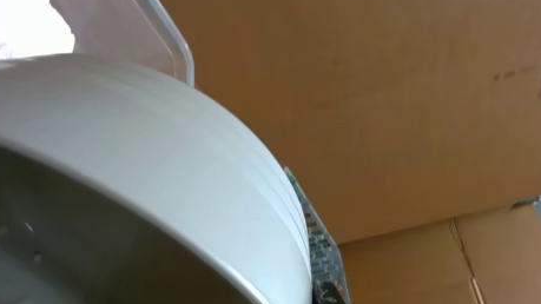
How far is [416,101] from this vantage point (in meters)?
0.742

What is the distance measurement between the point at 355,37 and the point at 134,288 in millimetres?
557

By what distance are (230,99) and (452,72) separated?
0.413 meters

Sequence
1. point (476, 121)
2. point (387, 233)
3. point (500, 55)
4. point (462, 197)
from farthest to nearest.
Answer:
point (387, 233)
point (462, 197)
point (476, 121)
point (500, 55)

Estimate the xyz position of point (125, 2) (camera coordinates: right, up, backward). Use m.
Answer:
(-0.117, 0.121, -0.326)

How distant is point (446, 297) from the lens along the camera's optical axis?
109.8 centimetres

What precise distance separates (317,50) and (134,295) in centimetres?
55.1

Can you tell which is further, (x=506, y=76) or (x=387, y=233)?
(x=387, y=233)

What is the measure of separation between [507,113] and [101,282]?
87.0cm

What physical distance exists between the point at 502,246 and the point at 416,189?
1.300ft

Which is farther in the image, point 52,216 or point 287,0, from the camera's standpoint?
point 287,0

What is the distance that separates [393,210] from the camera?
1092 mm

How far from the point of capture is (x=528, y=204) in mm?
1152

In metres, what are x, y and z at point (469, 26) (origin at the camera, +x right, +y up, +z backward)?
(0.329, 0.208, -0.605)

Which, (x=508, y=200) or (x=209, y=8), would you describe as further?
(x=508, y=200)

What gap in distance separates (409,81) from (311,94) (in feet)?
0.606

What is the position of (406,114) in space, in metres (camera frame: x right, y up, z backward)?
(0.280, 0.077, -0.768)

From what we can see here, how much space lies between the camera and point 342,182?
3.127 feet

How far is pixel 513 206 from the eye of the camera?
1.163 meters

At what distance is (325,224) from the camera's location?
113.2 centimetres

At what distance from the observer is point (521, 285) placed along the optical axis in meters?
1.052

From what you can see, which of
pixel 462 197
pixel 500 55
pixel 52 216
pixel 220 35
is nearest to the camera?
pixel 52 216

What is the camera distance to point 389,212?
1105 millimetres
